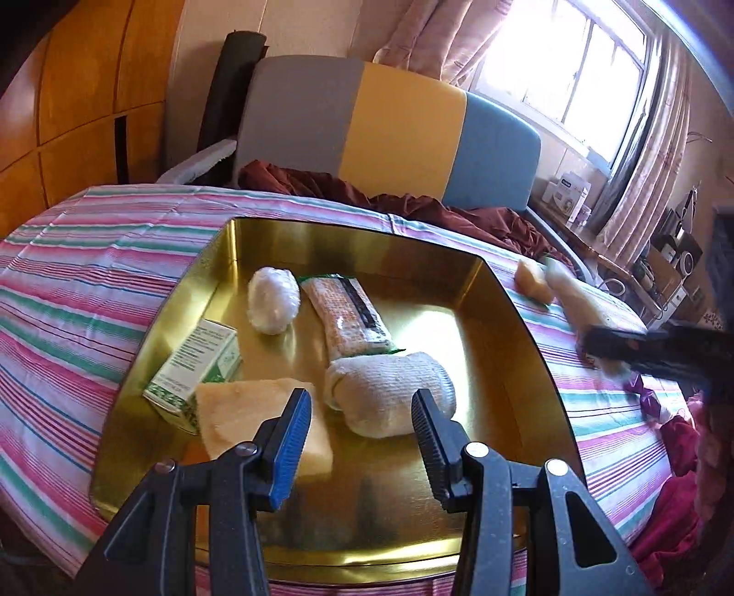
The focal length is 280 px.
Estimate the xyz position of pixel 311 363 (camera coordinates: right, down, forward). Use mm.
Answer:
(-38, 32, 210)

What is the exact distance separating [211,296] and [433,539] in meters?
0.259

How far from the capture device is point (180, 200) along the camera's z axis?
0.366 meters

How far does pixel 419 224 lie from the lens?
1.492 ft

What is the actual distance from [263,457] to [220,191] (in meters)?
0.475

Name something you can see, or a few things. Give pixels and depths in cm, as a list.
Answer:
- white sock (390, 394): 15.0 cm

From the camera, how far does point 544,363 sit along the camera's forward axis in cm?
18.5

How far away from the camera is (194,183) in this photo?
0.585 metres

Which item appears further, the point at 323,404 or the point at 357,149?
the point at 357,149

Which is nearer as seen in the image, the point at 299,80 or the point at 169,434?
the point at 169,434

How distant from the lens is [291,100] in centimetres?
69.7

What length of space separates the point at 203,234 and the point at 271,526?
0.330 meters

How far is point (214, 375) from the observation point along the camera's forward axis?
0.515ft

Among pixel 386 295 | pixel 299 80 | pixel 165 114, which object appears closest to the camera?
pixel 386 295

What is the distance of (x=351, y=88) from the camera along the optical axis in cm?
69.0

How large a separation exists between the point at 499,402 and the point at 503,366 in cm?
3.5

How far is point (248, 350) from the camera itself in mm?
205

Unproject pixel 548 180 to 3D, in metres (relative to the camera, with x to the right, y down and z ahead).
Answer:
(1.001, -0.749, 1.128)
